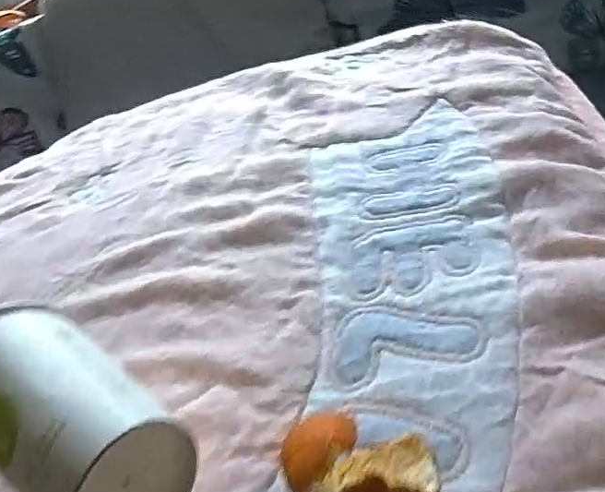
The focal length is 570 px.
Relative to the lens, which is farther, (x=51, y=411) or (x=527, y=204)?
(x=527, y=204)

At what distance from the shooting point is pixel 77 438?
14.6 centimetres

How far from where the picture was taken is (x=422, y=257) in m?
0.240

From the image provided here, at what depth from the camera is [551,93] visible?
0.315 metres

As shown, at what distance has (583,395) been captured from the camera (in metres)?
0.162

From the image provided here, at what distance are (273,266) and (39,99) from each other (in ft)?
3.604

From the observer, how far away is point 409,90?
363mm

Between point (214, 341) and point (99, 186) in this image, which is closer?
point (214, 341)

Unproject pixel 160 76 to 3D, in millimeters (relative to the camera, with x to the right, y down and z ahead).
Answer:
(-272, -343, 1067)

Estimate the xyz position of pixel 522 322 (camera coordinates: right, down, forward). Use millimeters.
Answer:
(79, 25, 193)

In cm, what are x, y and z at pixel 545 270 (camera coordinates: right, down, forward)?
(9.4, 0.6, 20.7)

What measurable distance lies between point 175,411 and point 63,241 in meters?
0.199

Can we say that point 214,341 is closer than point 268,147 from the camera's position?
Yes

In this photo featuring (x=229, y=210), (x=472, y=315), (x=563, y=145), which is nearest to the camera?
(x=472, y=315)

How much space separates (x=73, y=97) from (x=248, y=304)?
41.96 inches

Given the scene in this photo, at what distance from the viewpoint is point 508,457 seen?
0.512 ft

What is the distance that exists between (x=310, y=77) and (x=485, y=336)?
0.281 m

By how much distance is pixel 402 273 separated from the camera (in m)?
0.236

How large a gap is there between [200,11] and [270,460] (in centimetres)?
99.8

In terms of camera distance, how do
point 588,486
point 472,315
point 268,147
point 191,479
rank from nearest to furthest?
point 588,486
point 191,479
point 472,315
point 268,147

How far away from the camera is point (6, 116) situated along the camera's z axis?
1128 millimetres

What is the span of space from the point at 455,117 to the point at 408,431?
0.204 metres

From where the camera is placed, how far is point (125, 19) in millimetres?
1046
